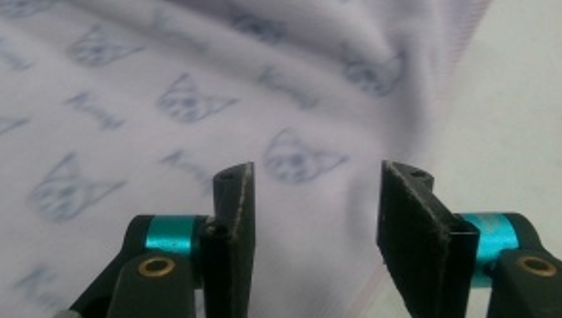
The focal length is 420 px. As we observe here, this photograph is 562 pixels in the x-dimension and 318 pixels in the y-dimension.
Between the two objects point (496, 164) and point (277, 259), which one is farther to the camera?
point (496, 164)

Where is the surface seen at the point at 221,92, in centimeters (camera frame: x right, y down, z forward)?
(-2.6, -2.9, 18.2)

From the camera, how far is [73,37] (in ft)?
0.64

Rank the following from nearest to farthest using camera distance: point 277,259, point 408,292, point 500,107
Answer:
point 408,292 → point 277,259 → point 500,107

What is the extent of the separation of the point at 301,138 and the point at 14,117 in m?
0.12

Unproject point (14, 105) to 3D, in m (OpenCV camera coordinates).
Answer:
(-0.108, -0.022, 0.167)

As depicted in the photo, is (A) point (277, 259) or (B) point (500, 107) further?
(B) point (500, 107)

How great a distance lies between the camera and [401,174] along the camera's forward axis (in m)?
0.09

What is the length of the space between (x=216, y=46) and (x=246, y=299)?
0.472 feet

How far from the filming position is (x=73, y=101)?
171mm

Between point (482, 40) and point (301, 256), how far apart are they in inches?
6.48

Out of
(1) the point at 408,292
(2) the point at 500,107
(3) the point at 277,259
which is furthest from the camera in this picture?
(2) the point at 500,107

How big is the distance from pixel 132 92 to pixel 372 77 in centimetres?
10.9

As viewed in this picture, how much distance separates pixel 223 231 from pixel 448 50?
0.18 meters

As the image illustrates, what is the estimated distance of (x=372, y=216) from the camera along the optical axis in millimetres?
151

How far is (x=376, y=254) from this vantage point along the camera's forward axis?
142 millimetres

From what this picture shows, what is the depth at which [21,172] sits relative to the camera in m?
0.15

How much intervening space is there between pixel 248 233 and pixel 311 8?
0.14 meters

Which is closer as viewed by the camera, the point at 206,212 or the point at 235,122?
the point at 206,212

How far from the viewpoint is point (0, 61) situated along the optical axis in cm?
18.1

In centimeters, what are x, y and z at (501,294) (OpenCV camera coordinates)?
(3.6, 2.2, 6.6)

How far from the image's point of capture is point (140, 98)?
0.578 feet

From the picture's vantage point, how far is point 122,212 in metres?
0.14
